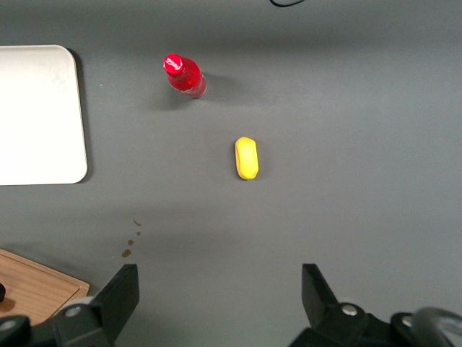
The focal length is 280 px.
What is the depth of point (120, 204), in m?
0.581
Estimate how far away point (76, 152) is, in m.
0.561
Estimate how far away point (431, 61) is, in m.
0.539
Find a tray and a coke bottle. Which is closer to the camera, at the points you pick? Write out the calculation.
Tray: at (36, 116), depth ≈ 55.0 cm
Coke bottle: at (184, 76), depth ≈ 38.8 cm
Depths: 38.8 < 55.0
Answer: coke bottle
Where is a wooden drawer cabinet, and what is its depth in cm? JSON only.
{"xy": [36, 285], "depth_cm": 54.5}
